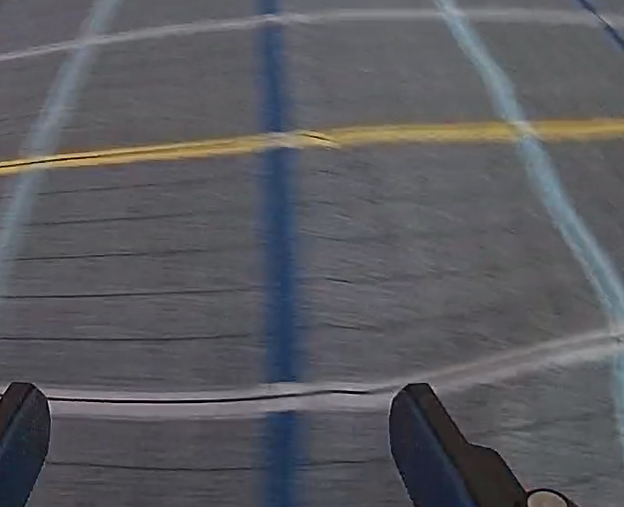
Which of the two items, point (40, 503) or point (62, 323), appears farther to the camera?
point (62, 323)

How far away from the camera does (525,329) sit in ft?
0.53

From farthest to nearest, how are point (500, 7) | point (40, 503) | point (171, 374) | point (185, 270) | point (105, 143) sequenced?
point (500, 7) → point (105, 143) → point (185, 270) → point (171, 374) → point (40, 503)

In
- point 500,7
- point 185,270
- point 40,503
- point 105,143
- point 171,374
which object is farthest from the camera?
point 500,7

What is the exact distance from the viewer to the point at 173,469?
137 millimetres

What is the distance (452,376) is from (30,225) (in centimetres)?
15.7

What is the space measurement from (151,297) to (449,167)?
0.12 meters

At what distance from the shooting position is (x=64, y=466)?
135 millimetres

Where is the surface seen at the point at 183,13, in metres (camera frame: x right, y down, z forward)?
(-0.071, -0.140, 0.302)

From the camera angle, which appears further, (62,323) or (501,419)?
(62,323)

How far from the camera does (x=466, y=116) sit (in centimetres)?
23.0

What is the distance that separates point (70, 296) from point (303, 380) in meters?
0.08

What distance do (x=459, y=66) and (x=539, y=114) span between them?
0.05 m

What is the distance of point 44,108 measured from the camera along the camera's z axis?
9.66 inches

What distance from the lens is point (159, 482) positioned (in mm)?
134

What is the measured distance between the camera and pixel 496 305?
0.17 meters

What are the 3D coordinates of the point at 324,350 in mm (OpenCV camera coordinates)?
(4, 27, 160)

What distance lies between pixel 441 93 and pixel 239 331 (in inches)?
5.68

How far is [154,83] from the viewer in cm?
25.3

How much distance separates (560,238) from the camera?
0.608ft

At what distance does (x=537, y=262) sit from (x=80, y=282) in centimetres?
15.2

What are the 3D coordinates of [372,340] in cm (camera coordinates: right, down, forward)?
(1.8, 2.5, 16.2)

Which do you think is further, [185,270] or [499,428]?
[185,270]
